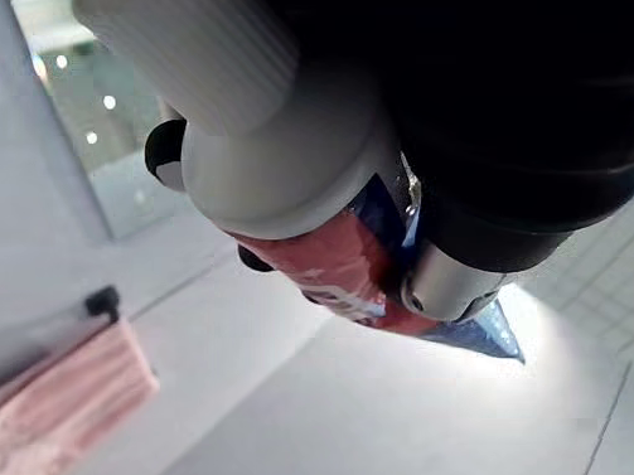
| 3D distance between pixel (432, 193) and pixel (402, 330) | 8 cm |
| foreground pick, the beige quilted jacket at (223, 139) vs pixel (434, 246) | not in the image |
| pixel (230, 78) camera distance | 6 cm |
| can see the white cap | yes |
